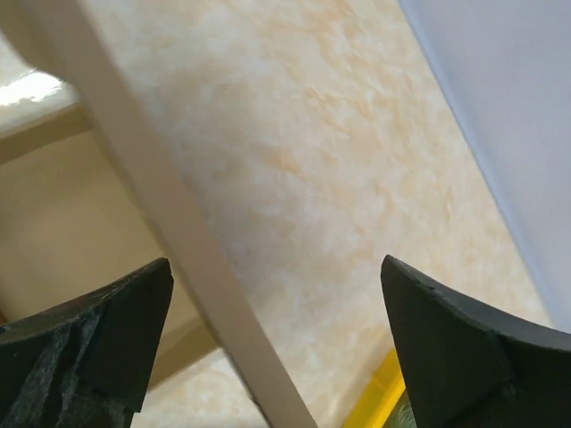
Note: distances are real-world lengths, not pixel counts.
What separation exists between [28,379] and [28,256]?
1.168 feet

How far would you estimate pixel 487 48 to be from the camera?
41.3cm

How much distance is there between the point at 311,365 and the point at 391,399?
0.101 metres

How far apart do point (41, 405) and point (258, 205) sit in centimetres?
35.1

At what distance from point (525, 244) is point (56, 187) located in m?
0.624

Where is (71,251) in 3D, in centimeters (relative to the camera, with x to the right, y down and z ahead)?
(-22.1, 3.9, 36.0)

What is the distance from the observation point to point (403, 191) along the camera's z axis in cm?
46.9

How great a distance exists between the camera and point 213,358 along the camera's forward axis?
40.3 cm

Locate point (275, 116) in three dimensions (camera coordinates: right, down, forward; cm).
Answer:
(-1.2, -11.6, 41.9)

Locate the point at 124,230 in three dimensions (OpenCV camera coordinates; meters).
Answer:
(-0.172, 0.017, 0.374)

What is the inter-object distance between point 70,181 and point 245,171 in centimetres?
18.3

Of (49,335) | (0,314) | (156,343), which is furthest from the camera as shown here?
(0,314)

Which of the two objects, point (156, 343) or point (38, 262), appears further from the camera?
point (38, 262)

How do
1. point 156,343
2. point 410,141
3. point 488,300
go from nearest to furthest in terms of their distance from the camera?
point 156,343, point 410,141, point 488,300

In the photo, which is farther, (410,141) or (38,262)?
(410,141)

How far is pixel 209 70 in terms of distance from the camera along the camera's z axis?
39.7 centimetres

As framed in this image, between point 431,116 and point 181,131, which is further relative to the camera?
point 431,116

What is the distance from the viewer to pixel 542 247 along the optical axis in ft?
1.651

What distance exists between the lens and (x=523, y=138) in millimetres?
437

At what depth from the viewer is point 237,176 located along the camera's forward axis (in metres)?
0.408

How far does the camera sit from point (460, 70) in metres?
0.460

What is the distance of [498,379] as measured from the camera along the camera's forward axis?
70 millimetres

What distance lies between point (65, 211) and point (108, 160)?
67 mm
